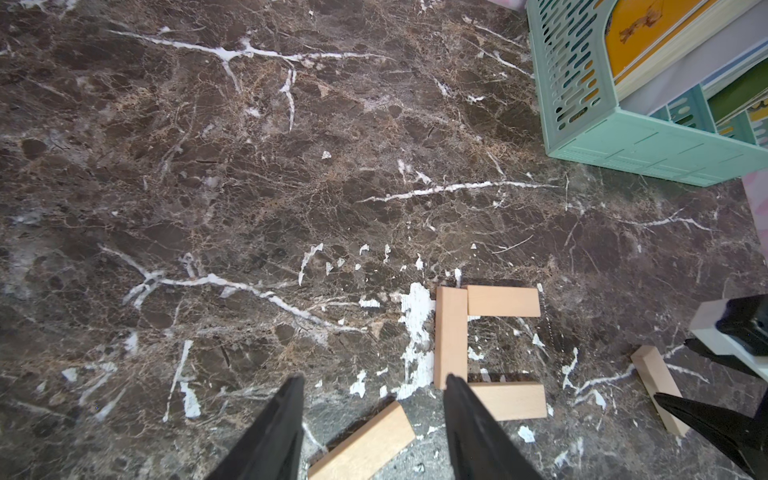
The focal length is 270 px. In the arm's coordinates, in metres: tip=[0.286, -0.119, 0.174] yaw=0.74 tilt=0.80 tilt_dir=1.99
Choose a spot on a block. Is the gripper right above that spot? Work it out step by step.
Block: pixel (385, 435)
Where the gripper would land: (321, 349)
Offset right in the image ≈ 0.056 m
Offset up in the image ≈ -0.065 m
Image right, in the arm's axes = (cos(yaw), sin(yaw)) = (cos(0.74), sin(0.74)) = (0.738, 0.674)
Image up, in the arm's axes = (-sin(yaw), cos(yaw)) = (-0.674, 0.738)
Move = offset right × image right + offset up × image up = 0.056 × (0.738, 0.674) + (-0.065) × (-0.674, 0.738) = (0.085, -0.010) m
Target = tip + move = (0.286, -0.119) + (0.085, -0.010) = (0.371, -0.129) m
Length of the move = √(0.085² + (-0.010)²) = 0.086 m
Lined up (within 0.02 m)? 0.086 ≥ 0.02, so no
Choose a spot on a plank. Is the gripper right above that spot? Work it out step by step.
Plank: pixel (489, 301)
Where the gripper would land: (321, 349)
Offset right in the image ≈ 0.169 m
Offset up in the image ≈ 0.041 m
Image right, in the arm's axes = (cos(yaw), sin(yaw)) = (cos(0.74), sin(0.74)) = (0.738, 0.674)
Image up, in the arm's axes = (-sin(yaw), cos(yaw)) = (-0.674, 0.738)
Move = offset right × image right + offset up × image up = 0.169 × (0.738, 0.674) + 0.041 × (-0.674, 0.738) = (0.097, 0.144) m
Target = tip + move = (0.286, -0.119) + (0.097, 0.144) = (0.383, 0.025) m
Length of the move = √(0.097² + 0.144²) = 0.174 m
Lined up (within 0.02 m)? 0.174 ≥ 0.02, so no
